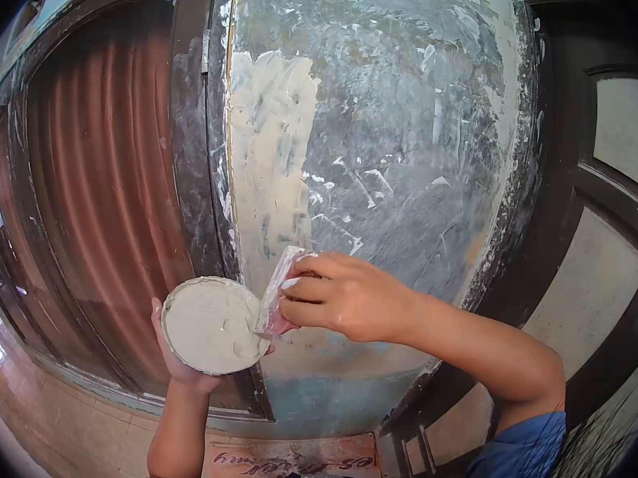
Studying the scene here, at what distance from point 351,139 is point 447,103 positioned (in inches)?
7.76

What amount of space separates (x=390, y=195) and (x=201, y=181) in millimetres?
339

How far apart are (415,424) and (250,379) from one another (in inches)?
31.56

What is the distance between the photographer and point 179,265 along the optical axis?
2.472 feet

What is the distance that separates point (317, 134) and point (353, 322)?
0.964 feet

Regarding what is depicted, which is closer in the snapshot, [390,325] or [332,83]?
[390,325]

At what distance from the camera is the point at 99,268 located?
67.8 centimetres

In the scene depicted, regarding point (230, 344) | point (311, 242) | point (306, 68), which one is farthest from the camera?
point (311, 242)

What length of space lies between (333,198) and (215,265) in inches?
10.91

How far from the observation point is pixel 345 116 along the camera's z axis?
35.8 cm

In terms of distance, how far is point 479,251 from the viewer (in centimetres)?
51.1

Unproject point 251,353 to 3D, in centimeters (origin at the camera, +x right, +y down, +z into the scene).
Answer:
(-8.3, 14.3, 27.4)

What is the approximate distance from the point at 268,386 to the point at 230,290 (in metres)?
0.569

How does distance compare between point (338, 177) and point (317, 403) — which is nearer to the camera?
point (338, 177)

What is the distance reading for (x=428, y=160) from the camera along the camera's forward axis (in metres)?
0.398

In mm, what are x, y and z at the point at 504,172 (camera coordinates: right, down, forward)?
(413, -149, 414)

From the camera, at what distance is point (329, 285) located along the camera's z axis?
216mm

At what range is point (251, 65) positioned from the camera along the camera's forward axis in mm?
299

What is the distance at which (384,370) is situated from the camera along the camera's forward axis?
0.718 m

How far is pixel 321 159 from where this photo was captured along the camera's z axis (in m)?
0.389

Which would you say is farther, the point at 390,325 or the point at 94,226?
the point at 94,226

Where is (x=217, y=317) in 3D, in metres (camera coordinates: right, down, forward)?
(-0.135, 0.105, 0.297)

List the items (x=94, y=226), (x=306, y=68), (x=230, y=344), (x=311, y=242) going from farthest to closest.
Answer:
1. (x=94, y=226)
2. (x=311, y=242)
3. (x=306, y=68)
4. (x=230, y=344)
